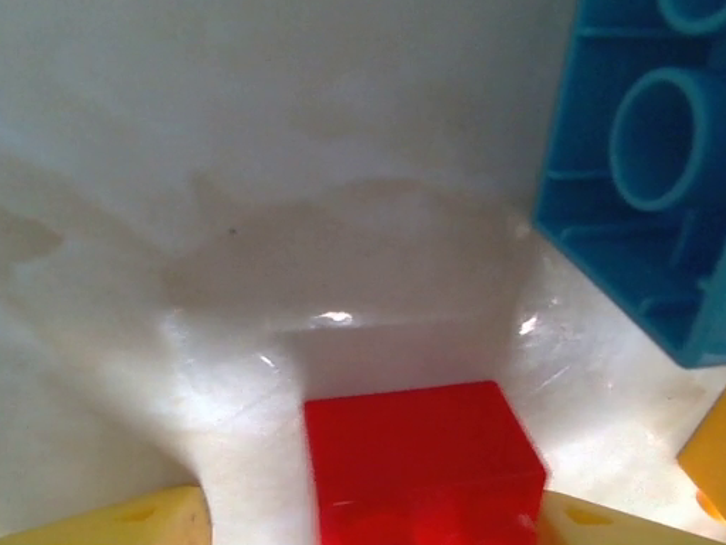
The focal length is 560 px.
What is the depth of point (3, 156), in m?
0.06
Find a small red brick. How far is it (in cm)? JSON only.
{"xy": [417, 490], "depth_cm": 7.1}
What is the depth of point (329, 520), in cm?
7.0
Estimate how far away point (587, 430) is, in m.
0.10
